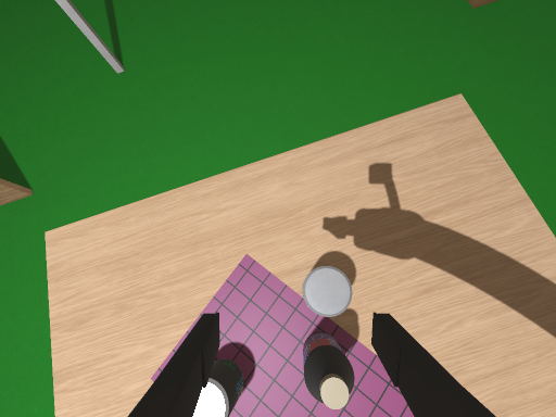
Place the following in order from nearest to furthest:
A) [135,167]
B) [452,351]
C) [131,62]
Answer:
1. [452,351]
2. [135,167]
3. [131,62]

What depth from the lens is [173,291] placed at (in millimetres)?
526

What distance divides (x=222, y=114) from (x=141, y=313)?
1.176 meters

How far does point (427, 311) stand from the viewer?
0.479m

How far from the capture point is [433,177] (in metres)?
0.548

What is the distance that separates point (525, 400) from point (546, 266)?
229 mm

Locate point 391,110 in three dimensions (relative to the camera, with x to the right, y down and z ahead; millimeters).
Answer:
(585, -507, 1375)

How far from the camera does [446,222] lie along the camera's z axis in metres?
0.521

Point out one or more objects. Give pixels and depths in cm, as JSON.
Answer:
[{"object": "can", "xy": [327, 291], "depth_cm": 39.8}, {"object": "bottle", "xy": [327, 368], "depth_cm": 31.8}]

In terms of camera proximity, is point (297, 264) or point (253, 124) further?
point (253, 124)

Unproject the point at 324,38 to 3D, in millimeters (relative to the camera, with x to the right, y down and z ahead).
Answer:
(267, -983, 1543)

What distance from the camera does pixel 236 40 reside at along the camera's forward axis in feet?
5.222

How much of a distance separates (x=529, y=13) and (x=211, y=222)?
2.099 m

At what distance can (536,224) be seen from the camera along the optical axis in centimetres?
50.6

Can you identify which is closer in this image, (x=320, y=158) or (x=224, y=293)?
(x=224, y=293)

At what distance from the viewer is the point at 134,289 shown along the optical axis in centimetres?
53.3

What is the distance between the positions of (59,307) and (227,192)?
40.6 cm

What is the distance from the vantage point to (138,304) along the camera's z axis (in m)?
0.524
